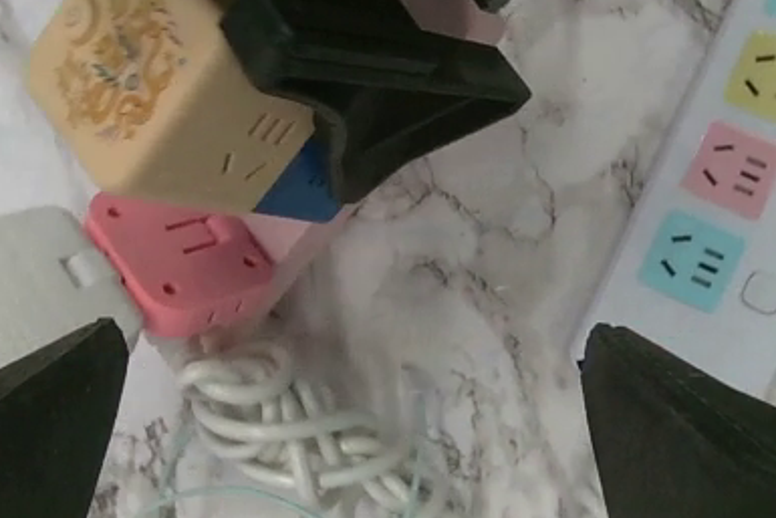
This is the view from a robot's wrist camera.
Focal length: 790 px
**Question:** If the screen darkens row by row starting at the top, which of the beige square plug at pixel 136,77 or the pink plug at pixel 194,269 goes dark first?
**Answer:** the beige square plug

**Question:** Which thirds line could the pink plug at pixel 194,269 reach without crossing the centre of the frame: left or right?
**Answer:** left

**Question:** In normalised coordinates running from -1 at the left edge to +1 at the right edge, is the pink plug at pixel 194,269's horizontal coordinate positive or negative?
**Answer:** negative

